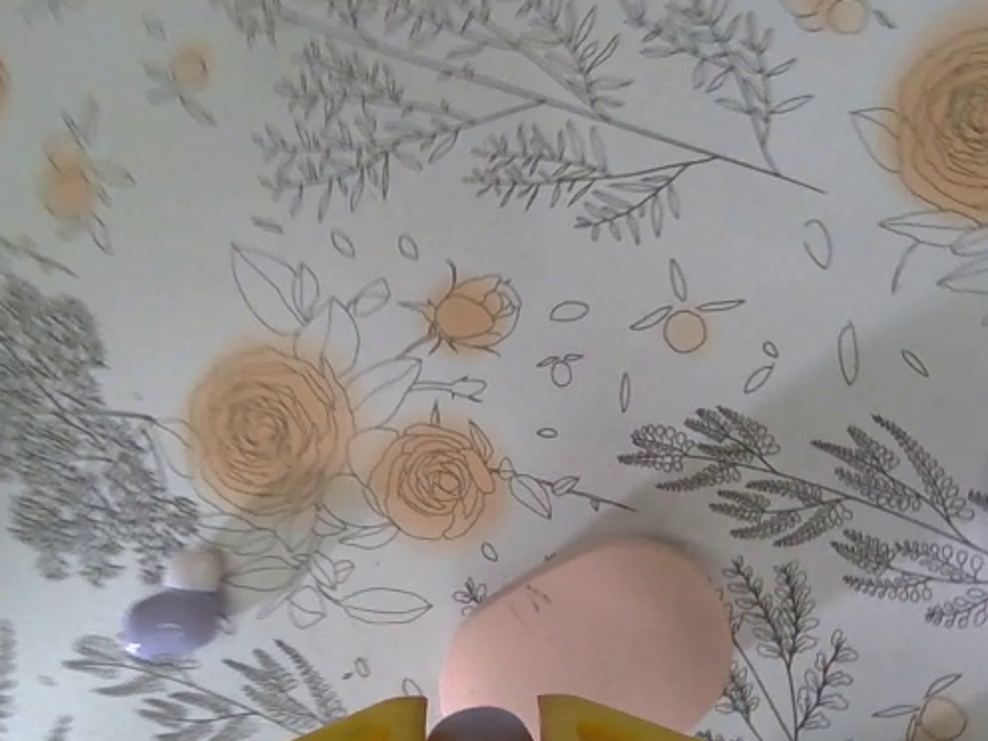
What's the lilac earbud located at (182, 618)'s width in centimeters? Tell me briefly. Looks like 1.6 cm.
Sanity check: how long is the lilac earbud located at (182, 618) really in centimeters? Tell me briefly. Roughly 2.6 cm.
